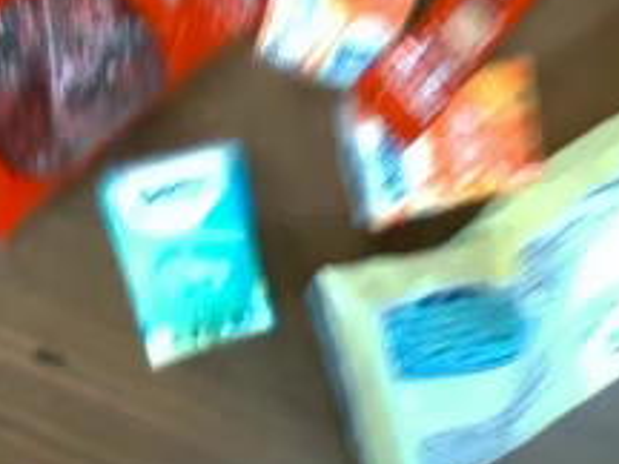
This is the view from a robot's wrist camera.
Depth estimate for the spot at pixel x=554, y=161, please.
Roughly 0.381 m
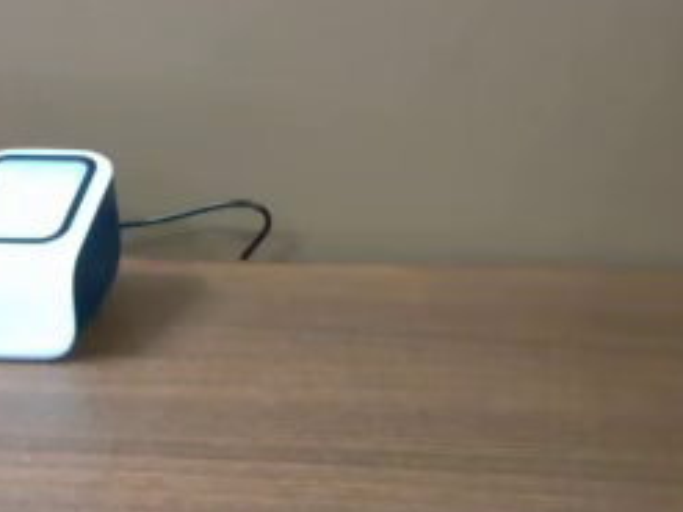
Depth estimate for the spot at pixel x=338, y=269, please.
Roughly 0.626 m
